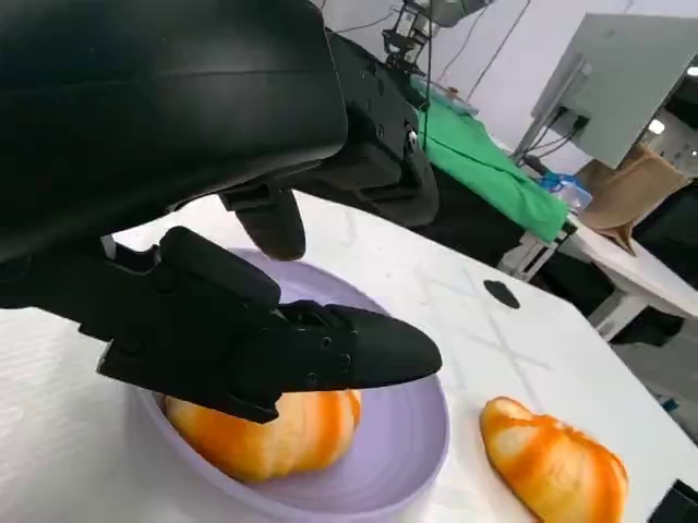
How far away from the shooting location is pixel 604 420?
0.434 meters

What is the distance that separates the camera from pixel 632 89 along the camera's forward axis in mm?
1076

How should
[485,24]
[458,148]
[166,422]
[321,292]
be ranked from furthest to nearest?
1. [485,24]
2. [458,148]
3. [321,292]
4. [166,422]

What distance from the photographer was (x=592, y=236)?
3.301 ft

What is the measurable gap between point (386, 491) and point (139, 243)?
9.25 inches

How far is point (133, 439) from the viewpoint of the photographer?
0.194 metres

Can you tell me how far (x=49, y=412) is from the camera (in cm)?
18.6

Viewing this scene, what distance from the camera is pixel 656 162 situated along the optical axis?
3.474ft

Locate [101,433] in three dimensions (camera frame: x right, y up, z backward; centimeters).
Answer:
(-11.3, -7.6, -19.0)

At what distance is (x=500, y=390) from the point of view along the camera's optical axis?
38.1 centimetres

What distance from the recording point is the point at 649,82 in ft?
3.372

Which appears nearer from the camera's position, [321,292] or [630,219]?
[321,292]

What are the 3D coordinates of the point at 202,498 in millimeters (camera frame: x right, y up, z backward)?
(-67, -104, -187)

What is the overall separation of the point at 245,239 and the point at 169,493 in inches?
9.34

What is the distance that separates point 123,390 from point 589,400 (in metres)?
0.445

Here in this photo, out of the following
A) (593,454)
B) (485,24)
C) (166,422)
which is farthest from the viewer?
(485,24)

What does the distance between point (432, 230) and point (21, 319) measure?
690 mm

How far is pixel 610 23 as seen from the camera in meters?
1.211

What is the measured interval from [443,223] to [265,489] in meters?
0.678

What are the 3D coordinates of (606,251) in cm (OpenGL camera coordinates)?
(58.2, 2.8, -98.4)

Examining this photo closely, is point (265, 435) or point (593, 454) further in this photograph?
point (593, 454)

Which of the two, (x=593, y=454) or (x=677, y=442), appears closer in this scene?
(x=593, y=454)

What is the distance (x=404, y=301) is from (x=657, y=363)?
2978 mm
